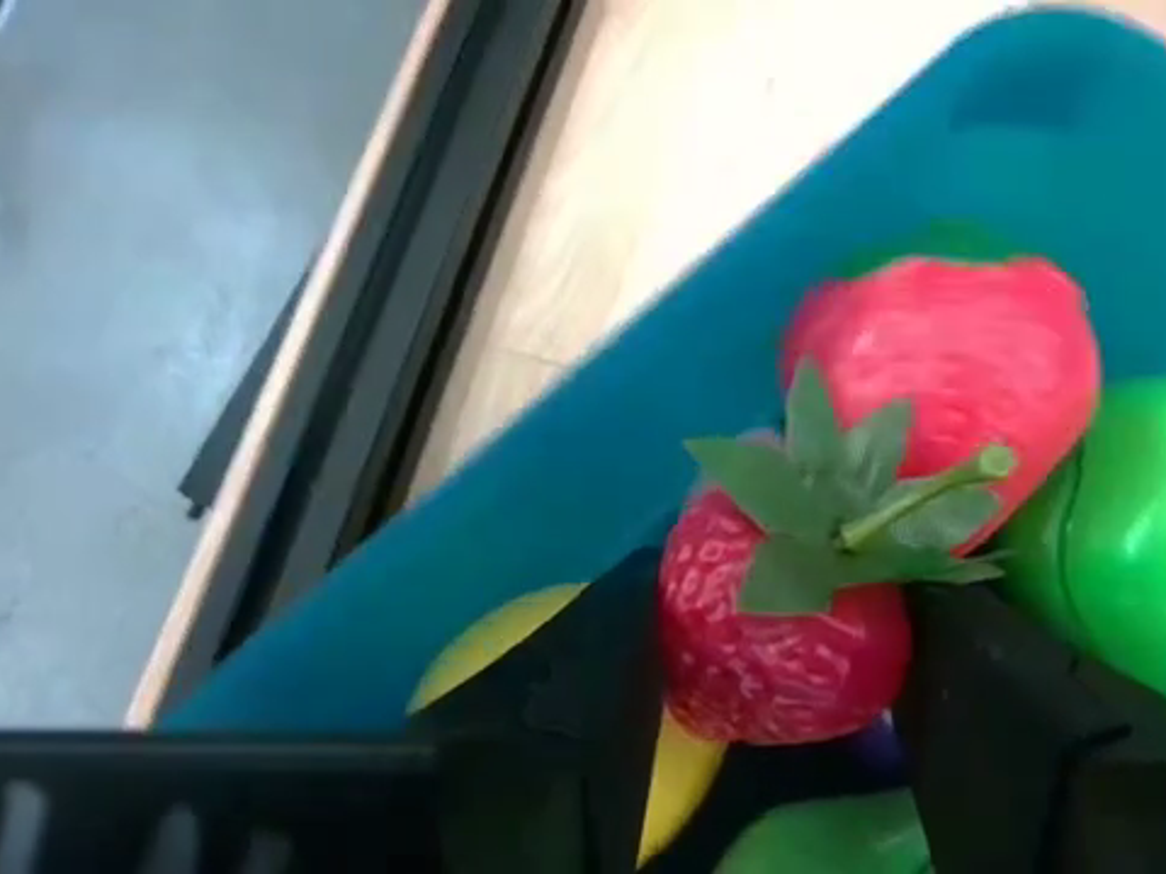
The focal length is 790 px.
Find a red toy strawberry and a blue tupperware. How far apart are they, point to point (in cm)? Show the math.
Red toy strawberry: pixel (797, 545), depth ~ 8.2 cm
Blue tupperware: pixel (1062, 137), depth ~ 11.3 cm
Offset across the image ~ 6.9 cm
Depth offset = 11.3 - 8.2 = 3.1 cm
Distance = sqrt(offset across the image**2 + depth offset**2) = sqrt(6.9**2 + 3.1**2) = 7.6 cm
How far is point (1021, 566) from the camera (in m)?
0.112
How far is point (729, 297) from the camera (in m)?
0.103
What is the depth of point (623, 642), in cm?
7.5
